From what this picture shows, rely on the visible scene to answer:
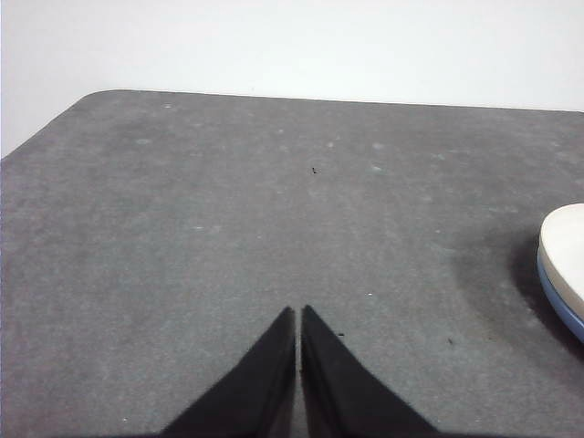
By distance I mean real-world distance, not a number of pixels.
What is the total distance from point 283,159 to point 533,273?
0.29 m

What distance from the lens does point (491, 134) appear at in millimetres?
615

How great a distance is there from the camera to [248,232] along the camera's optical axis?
1.199 feet

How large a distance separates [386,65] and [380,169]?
0.904 ft

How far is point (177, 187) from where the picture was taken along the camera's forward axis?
422 mm

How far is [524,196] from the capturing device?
1.499ft

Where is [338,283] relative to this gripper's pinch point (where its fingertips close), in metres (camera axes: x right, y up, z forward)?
(0.029, -0.019, 0.193)

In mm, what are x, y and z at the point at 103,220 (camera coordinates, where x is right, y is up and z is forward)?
(-171, -1, 365)

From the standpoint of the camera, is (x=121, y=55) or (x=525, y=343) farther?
(x=121, y=55)

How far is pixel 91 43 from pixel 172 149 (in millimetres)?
284

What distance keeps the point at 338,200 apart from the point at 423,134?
24.5cm

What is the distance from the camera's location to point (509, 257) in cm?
35.9

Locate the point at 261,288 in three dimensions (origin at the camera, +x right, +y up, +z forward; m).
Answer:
(-0.028, -0.051, 0.305)

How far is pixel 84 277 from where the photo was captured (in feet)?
0.99

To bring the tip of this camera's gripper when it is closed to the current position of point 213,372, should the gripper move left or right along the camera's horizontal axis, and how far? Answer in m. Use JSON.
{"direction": "left", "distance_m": 0.051}

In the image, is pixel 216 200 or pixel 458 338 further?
pixel 216 200

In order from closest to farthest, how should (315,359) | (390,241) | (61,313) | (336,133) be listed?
1. (315,359)
2. (61,313)
3. (390,241)
4. (336,133)

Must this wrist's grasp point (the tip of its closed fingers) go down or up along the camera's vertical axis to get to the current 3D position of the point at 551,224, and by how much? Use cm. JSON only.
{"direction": "up", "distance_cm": 2.6}

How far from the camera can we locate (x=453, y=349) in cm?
26.9

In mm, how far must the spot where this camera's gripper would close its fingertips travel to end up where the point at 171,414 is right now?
140

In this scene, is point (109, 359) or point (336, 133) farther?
point (336, 133)

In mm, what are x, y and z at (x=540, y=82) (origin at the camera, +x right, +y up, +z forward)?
(414, 235, 714)

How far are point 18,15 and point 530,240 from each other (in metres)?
0.74

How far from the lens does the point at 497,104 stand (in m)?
0.73

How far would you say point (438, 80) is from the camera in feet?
2.30

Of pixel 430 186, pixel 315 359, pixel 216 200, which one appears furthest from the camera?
pixel 430 186

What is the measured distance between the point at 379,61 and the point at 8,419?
65.2 cm
